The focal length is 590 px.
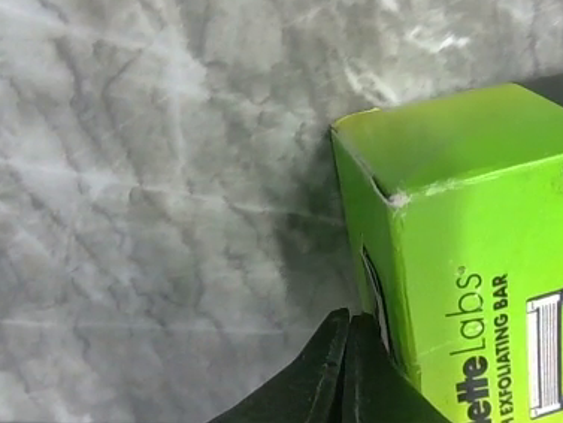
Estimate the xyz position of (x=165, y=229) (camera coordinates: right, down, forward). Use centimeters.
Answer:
(-2.6, 0.4, 14.1)

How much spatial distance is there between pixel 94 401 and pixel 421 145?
100 millimetres

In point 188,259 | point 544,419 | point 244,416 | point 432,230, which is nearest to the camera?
point 244,416

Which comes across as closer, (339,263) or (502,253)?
(502,253)

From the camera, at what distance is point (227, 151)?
0.459ft

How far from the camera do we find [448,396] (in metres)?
0.117

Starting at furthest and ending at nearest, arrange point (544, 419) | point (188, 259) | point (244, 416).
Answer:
point (188, 259) → point (544, 419) → point (244, 416)

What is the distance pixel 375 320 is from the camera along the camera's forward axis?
0.129m

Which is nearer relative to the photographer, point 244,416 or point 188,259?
point 244,416

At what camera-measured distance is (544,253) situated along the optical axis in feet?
0.354

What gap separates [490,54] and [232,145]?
7.6 centimetres

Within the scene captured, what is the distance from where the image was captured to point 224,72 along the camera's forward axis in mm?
134

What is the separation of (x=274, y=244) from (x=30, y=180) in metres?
0.057

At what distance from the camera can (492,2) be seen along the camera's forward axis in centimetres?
15.3

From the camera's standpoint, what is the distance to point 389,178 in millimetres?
107

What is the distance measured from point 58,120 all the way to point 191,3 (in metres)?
0.036

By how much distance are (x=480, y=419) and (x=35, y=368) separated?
0.331 ft

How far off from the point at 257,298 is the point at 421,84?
7.1cm

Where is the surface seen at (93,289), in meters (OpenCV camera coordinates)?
(-0.042, 0.018, 0.139)

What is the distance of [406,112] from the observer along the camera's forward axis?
0.139 meters

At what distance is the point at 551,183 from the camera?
0.338 feet

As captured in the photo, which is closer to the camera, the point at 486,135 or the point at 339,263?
the point at 486,135

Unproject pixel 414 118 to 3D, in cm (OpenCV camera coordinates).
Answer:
(3.1, -2.1, 13.4)
